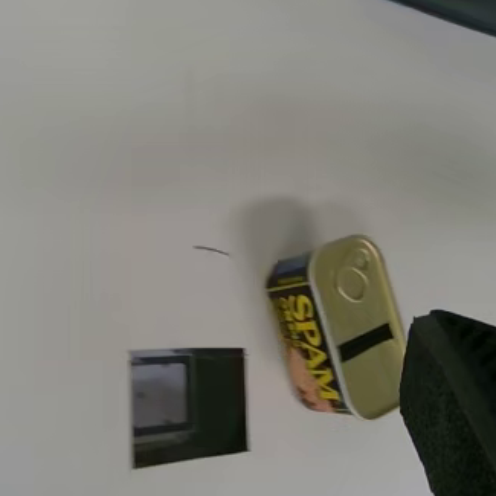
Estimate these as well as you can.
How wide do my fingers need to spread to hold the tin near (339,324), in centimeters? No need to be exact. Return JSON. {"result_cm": 7}
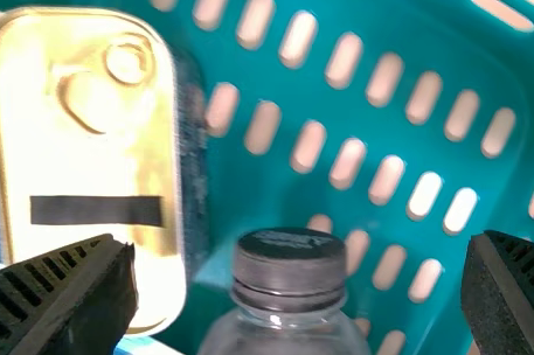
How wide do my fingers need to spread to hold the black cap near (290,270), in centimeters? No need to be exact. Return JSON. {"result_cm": 4}
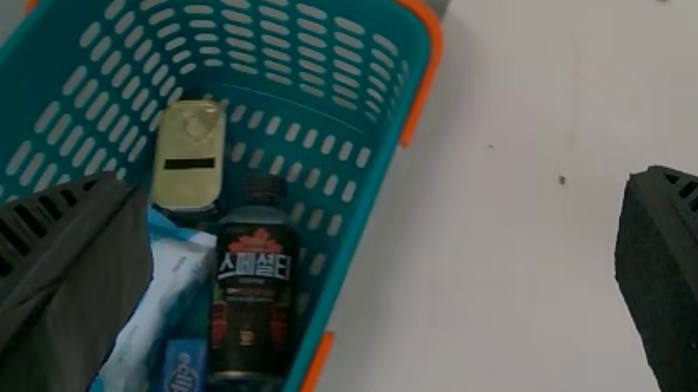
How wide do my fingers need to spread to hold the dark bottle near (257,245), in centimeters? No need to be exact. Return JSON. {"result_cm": 6}
